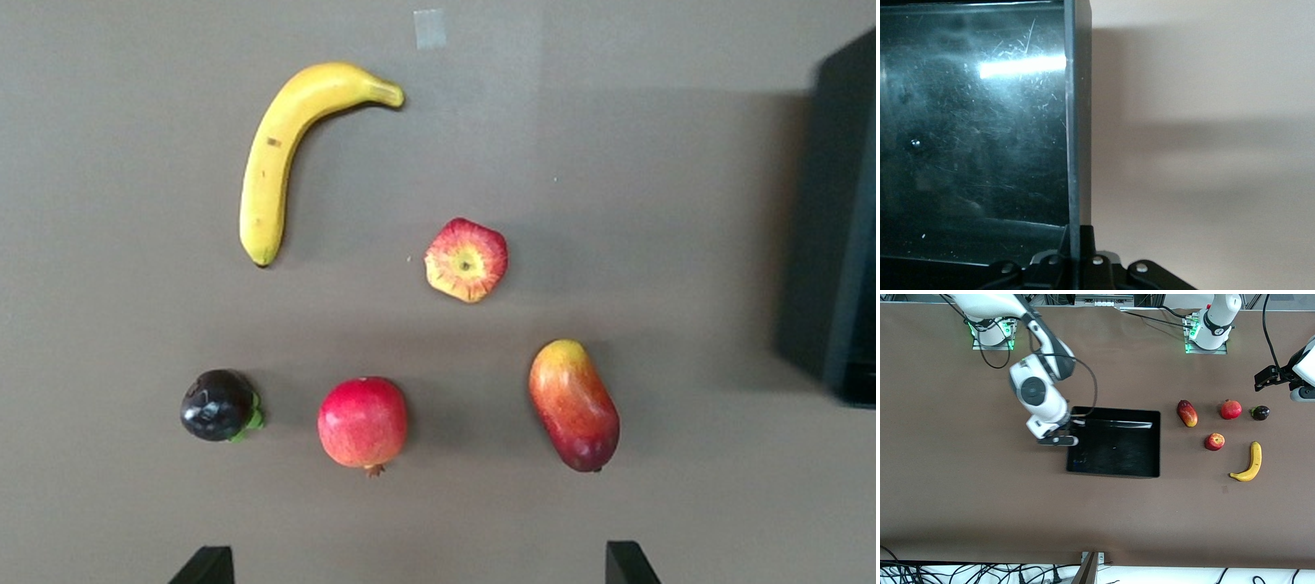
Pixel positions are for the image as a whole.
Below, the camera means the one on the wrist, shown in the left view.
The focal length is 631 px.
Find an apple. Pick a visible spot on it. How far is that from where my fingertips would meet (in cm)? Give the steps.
Where the fingertips would meet: pixel (424, 558), depth ≈ 16.4 cm
Apple: pixel (468, 260), depth ≈ 49.6 cm
Ahead = object depth - fingertip depth = 49.6 - 16.4 = 33.2 cm
Right of the fingertips ≈ 1.3 cm
Down from the fingertips ≈ -10.9 cm
Straight-line distance = sqrt(ahead^2 + right^2 + down^2) = sqrt(33.2^2 + 1.3^2 + (-10.9)^2) = 35.0 cm
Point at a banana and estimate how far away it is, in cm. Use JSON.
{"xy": [284, 151], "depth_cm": 50.6}
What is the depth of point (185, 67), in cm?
52.3
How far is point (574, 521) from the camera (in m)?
0.606
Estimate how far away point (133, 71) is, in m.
0.524
